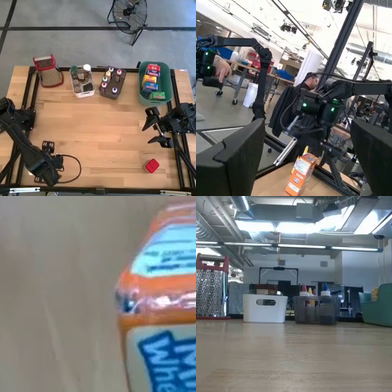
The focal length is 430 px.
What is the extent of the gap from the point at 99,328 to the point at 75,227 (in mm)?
49

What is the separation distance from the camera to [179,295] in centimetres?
7.1

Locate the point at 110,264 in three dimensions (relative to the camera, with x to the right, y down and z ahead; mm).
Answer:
(6, -13, 201)

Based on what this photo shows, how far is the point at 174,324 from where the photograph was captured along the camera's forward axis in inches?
2.81

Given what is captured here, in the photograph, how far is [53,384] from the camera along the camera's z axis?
0.748 ft

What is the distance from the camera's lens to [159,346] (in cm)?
7.3

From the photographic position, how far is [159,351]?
0.239 feet

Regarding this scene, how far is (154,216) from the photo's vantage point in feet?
0.623

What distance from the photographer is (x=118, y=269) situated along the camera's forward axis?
0.201m

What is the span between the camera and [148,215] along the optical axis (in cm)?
19.0

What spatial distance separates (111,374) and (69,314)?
37 millimetres

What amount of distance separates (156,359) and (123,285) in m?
0.014

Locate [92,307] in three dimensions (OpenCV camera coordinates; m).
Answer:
(-0.002, 0.007, 0.210)

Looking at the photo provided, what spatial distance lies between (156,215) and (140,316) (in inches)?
4.88

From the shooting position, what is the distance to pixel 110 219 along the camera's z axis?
7.68 inches

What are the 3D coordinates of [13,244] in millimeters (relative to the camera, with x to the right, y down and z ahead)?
(-36, -21, 208)
